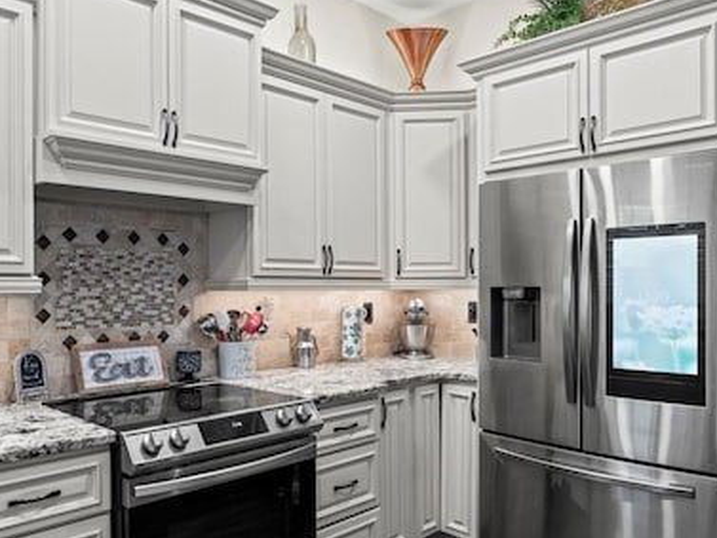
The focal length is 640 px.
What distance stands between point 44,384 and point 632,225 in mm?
2328

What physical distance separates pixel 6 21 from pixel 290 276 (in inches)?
61.9

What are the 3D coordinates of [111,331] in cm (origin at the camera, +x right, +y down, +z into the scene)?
(-106, 27, 262)

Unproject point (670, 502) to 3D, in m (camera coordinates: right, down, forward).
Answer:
(1.13, 0.87, 2.51)

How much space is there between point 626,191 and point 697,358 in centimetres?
67

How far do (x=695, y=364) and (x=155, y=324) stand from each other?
2.14 metres

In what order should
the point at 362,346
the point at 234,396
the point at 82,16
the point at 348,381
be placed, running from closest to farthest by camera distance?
the point at 82,16 → the point at 234,396 → the point at 348,381 → the point at 362,346

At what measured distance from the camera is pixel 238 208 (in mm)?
2864

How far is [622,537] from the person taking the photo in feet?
8.57

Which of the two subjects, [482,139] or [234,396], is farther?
[482,139]

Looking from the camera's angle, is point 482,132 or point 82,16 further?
point 482,132

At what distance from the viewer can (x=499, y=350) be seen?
9.89 ft

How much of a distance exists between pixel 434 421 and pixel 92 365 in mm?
1737

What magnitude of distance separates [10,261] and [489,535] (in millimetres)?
2403

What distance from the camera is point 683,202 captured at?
2515 mm

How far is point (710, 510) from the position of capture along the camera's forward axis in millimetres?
2446

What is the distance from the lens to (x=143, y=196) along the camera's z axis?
2.51 metres

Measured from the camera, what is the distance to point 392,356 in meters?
4.07

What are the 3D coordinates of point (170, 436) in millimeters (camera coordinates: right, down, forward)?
(-595, 528, 1944)

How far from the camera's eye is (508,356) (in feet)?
9.78

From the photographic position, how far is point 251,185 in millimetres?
2754

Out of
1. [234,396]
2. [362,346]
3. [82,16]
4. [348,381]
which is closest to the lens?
[82,16]

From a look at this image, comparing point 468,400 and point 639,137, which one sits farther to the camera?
point 468,400
